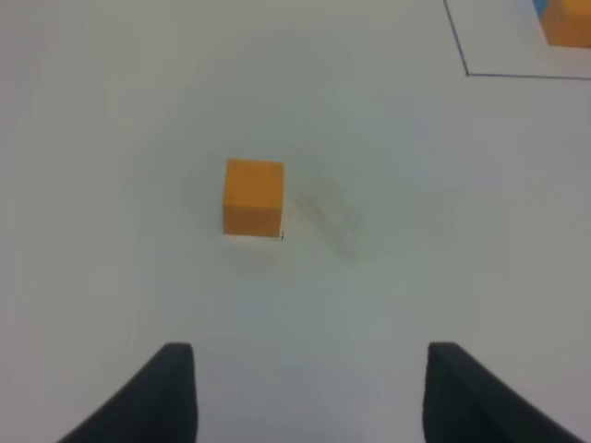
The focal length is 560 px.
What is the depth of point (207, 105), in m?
0.483
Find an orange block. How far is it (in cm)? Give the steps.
Position in the image: (253, 193)
Endpoints: (251, 234), (255, 161)
Size in pixels = √((255 - 251)² + (234 - 161)²) = 73 px
True size ≈ 5.3 cm
Distance from the camera = focal length · true size / size in pixels = 560 · 5.3 / 73 = 40.7 cm
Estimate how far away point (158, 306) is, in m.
0.381
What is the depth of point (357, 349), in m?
0.372
